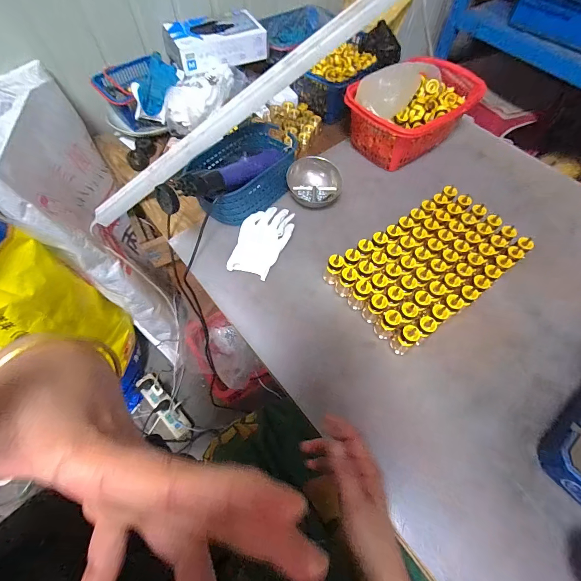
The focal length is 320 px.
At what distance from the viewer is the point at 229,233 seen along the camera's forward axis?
593 mm

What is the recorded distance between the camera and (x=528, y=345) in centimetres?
51.6

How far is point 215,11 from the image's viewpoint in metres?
0.78

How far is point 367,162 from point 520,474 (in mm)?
626

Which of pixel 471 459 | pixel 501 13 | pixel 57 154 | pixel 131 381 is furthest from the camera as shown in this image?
pixel 501 13

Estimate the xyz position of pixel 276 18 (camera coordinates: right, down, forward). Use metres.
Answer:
(-0.039, -0.747, 0.863)

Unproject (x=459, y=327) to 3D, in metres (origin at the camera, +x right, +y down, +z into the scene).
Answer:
(0.279, 0.060, 0.524)

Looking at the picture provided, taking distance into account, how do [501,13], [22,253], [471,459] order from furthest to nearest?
[501,13]
[22,253]
[471,459]

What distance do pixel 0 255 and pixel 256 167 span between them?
0.49m

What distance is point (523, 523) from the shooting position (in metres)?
0.41

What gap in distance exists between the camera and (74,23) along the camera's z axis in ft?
2.05

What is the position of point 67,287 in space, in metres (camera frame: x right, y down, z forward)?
(-0.509, -0.007, 0.714)

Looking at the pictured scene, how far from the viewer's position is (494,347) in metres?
0.51

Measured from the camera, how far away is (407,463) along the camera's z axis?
17.35 inches

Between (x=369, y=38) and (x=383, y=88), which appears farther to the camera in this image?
(x=369, y=38)

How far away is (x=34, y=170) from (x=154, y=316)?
0.46m

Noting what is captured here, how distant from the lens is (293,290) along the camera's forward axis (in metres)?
0.56

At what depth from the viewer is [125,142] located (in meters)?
0.76

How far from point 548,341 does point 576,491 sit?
0.749 ft

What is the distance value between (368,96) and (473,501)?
0.69 meters

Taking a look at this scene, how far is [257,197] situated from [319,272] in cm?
18.5

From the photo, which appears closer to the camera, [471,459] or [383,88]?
[471,459]

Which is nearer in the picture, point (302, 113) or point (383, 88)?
point (383, 88)
